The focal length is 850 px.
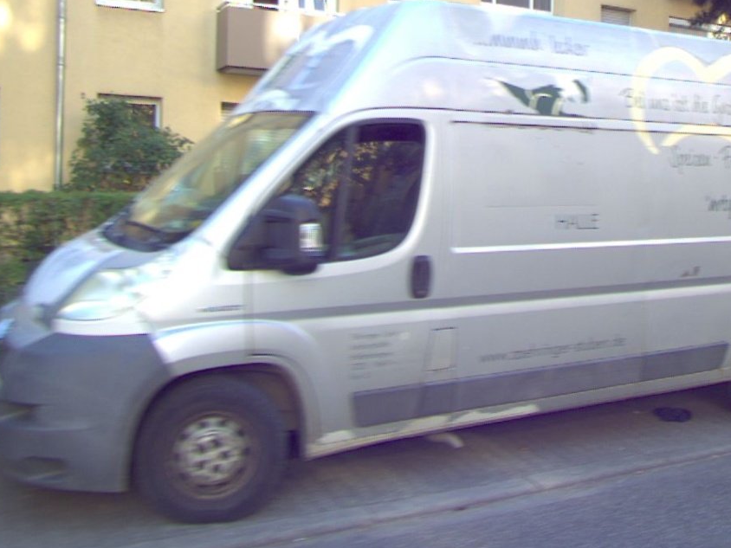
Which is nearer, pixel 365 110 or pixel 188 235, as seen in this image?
pixel 188 235

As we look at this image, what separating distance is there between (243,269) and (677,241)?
290 cm

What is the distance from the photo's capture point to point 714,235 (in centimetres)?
552

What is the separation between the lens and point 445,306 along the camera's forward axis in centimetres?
472

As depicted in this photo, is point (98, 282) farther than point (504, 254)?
No

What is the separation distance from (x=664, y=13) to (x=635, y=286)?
54.9 feet

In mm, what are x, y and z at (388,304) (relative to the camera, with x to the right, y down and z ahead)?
(132, 151, 4601)

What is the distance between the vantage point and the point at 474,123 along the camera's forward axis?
468cm

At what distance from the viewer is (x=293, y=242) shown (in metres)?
4.09

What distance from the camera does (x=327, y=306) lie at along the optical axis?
4.41m

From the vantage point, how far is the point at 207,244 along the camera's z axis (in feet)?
13.7

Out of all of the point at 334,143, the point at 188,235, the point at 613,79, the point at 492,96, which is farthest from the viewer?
the point at 613,79

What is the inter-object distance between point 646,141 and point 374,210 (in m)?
1.90

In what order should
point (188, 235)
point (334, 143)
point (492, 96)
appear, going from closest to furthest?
point (188, 235) → point (334, 143) → point (492, 96)

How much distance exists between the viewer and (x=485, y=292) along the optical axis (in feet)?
15.7

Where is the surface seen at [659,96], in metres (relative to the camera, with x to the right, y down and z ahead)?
(1.91, -1.10, 5.28)

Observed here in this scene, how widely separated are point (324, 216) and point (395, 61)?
0.90 m

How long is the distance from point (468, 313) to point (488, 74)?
1312mm

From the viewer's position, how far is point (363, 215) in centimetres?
474

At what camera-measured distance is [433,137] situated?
179 inches

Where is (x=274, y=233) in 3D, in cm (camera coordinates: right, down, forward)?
(-42, -19, 412)

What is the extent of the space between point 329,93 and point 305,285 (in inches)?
37.3
